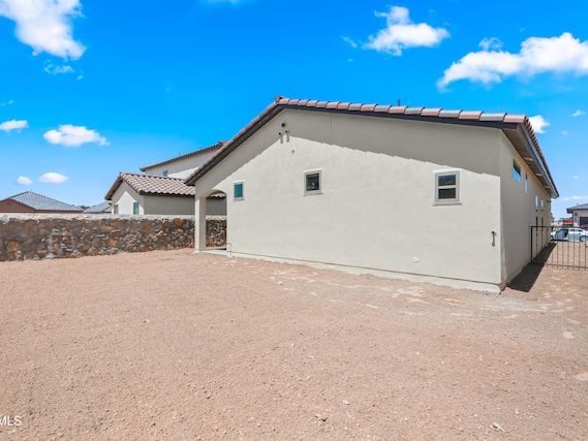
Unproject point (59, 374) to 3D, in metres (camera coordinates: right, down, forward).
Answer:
(-2.55, 1.67, 3.40)

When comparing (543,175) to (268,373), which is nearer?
(268,373)

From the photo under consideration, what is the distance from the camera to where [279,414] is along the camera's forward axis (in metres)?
2.87

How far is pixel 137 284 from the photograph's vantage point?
7610 millimetres

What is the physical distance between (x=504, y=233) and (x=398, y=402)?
6.46 m

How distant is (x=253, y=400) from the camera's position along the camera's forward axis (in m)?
3.07

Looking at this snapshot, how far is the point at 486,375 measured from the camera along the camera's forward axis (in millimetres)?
3680

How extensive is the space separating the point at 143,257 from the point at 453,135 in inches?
446

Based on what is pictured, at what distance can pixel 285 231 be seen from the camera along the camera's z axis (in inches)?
453

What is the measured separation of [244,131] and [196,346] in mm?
9666

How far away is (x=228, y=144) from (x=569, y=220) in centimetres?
6926

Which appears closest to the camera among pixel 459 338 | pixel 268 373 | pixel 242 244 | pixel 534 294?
pixel 268 373

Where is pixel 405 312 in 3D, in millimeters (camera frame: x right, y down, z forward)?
(2022, 1674, 5991)

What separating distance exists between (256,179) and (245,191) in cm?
81

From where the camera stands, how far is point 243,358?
3.86 m

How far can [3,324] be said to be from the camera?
4767 millimetres

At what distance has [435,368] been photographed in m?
3.79

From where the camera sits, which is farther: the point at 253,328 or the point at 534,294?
the point at 534,294

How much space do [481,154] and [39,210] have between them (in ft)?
160

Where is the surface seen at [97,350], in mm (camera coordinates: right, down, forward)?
(-2478, 1640, 3972)

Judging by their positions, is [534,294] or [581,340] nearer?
[581,340]

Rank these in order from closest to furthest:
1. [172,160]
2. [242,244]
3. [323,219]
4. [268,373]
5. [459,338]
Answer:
[268,373]
[459,338]
[323,219]
[242,244]
[172,160]

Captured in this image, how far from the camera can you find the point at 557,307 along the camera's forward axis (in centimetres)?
663
